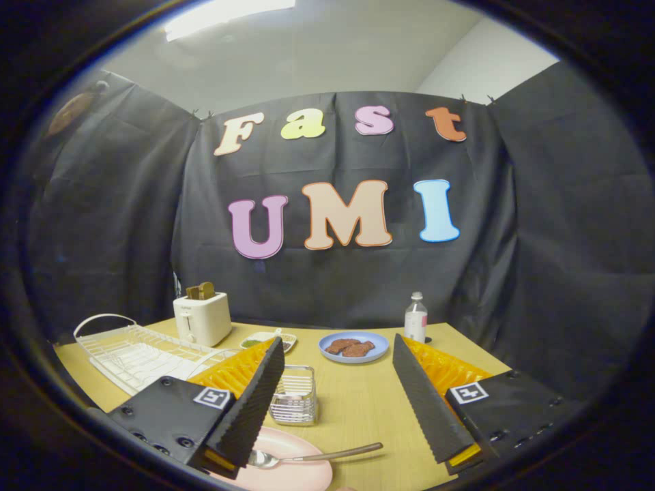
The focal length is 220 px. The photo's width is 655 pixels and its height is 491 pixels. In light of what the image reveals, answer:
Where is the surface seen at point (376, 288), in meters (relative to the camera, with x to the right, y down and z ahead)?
(0.197, 0.198, 0.875)

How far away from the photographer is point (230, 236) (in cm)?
101.2

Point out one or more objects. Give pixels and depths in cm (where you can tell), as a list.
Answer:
- bottle (415, 317): 52.2 cm
- small wire basket (295, 395)
- pink plate (288, 470)
- metal spoon (312, 456)
- white dish rack (137, 351)
- blue plate (353, 347): 56.4 cm

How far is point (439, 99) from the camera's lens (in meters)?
0.916

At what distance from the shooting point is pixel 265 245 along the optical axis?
3.213 feet

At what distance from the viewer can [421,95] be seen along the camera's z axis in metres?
0.943

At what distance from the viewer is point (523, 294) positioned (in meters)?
0.631

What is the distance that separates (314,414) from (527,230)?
1029 millimetres

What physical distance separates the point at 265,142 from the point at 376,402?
1.300 meters

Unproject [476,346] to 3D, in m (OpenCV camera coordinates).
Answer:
(0.427, 0.332, 0.476)

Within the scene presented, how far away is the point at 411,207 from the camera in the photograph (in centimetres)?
88.6

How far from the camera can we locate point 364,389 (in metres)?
0.369

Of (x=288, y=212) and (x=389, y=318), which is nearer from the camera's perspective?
(x=389, y=318)

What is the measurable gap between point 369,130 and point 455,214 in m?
0.628

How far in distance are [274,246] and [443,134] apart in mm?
1049

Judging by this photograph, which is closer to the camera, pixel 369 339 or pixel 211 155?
pixel 369 339

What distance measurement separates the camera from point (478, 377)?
70 millimetres

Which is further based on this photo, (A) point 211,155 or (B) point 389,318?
(A) point 211,155
